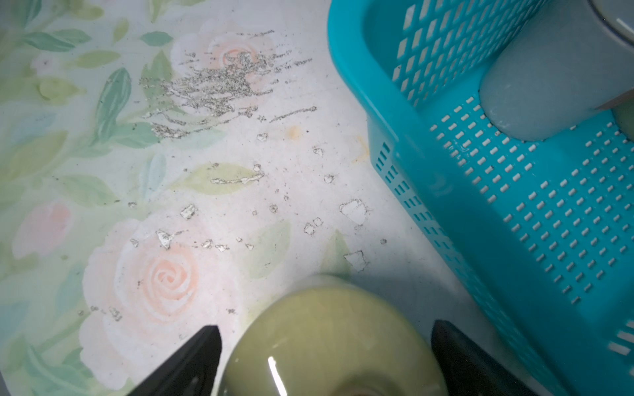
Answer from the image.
Would nudging the grey canister at (560, 76) a little to the right in the camera's view make the gap between the grey canister at (560, 76) and the gripper larger or smaller? larger
Does the turquoise basket at (520, 211) come before or after the image centre in a right-to-left scan? before
